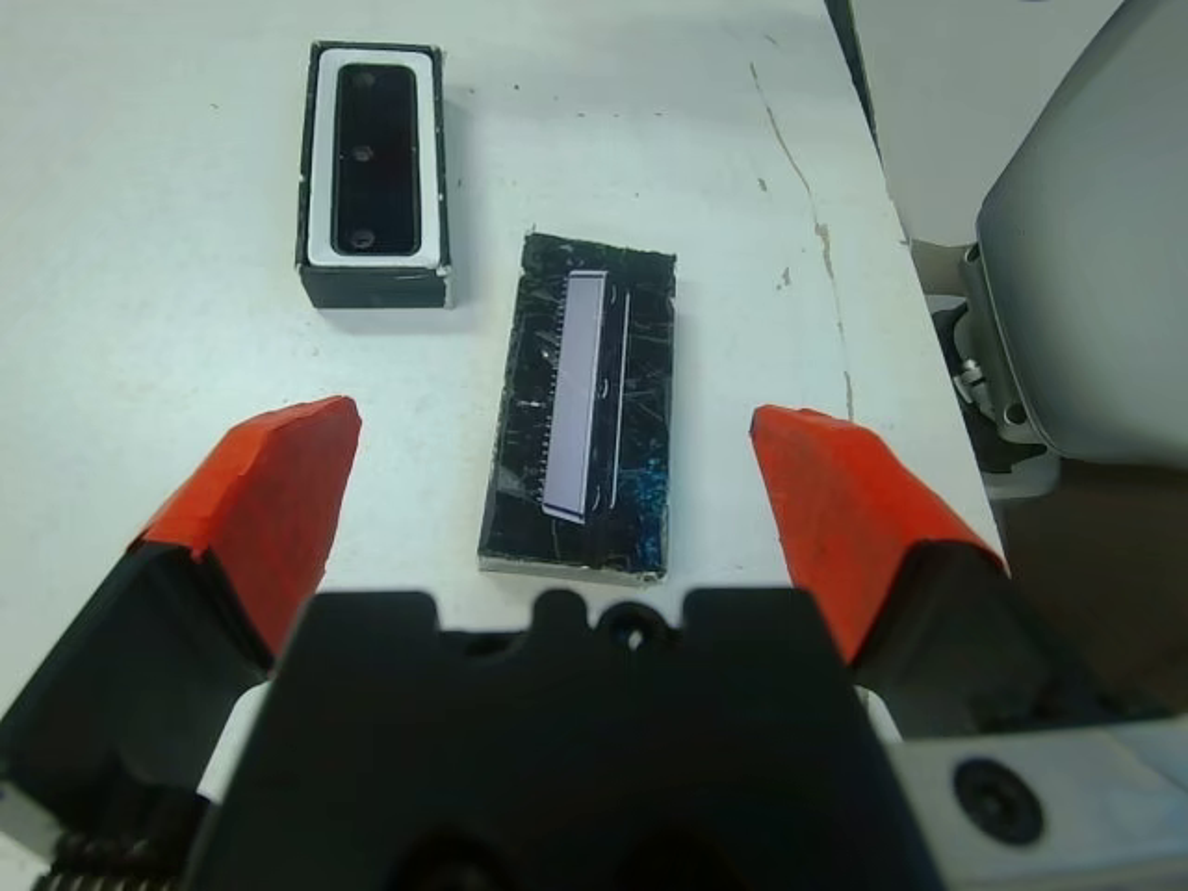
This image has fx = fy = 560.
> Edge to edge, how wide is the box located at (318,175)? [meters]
0.048
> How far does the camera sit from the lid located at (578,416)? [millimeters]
167
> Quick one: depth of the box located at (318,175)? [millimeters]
187
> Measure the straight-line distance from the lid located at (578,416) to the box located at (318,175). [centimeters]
12.1
